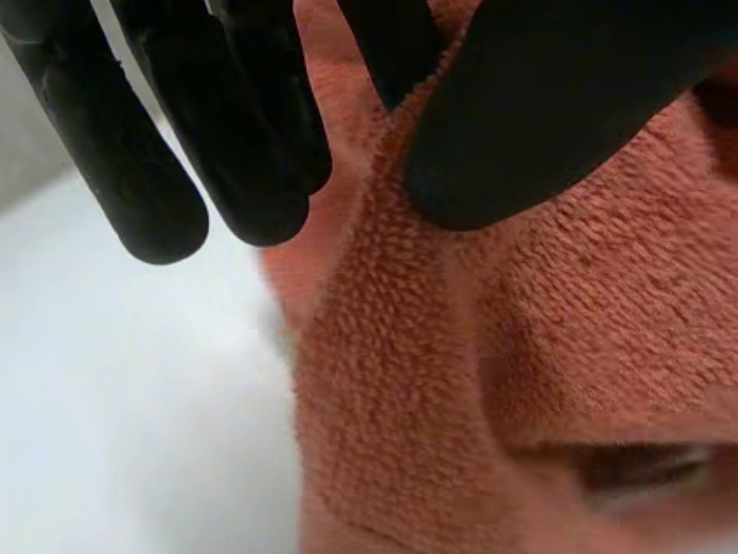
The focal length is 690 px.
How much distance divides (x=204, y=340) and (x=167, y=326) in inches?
1.38

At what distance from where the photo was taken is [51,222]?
2.078 feet

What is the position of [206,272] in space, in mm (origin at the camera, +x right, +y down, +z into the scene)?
(-124, -3, 518)

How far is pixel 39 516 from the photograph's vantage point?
0.39 meters

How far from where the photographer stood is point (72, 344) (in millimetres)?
487

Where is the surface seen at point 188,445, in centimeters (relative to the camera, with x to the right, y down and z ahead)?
(-10.6, 9.9, 40.1)

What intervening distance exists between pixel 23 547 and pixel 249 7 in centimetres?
35.6

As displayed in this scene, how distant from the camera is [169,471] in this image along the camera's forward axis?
1.279ft

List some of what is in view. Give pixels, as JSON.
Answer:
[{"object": "towel", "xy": [550, 333]}]

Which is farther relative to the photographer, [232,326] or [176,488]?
[232,326]

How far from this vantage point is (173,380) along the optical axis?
0.44 metres

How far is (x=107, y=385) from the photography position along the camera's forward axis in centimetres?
45.0

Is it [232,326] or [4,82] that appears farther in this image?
[4,82]

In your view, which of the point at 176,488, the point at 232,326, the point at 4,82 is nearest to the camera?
the point at 176,488

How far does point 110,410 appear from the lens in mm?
434

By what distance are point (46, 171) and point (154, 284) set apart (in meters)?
0.29

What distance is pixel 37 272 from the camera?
1.855 feet

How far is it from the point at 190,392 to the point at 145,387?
3.5cm
